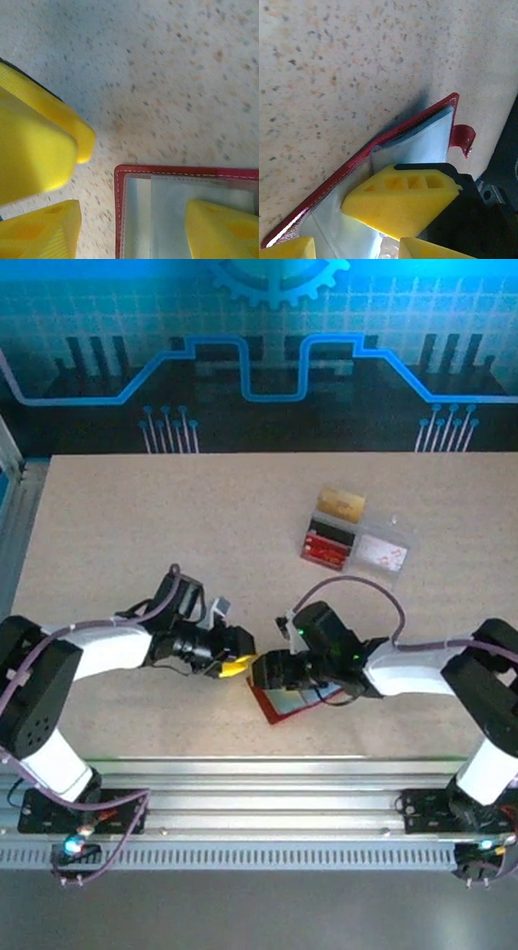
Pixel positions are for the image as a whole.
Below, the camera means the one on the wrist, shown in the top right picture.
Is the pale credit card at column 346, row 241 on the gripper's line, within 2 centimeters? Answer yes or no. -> No
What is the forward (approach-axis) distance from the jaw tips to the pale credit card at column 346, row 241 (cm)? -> 5.1
